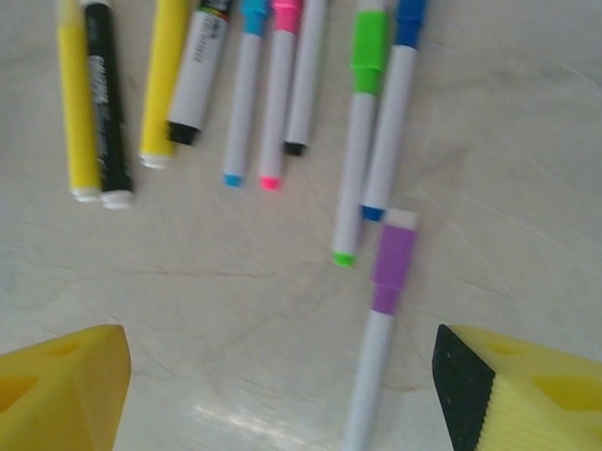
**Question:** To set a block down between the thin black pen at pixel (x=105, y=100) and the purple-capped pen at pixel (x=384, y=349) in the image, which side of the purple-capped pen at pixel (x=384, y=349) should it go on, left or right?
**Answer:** left

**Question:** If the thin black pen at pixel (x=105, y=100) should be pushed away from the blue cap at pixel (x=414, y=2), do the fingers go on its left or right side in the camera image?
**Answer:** right

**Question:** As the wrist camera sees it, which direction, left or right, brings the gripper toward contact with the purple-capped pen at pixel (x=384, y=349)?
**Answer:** right

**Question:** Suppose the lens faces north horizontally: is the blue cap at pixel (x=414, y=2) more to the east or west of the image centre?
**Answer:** east

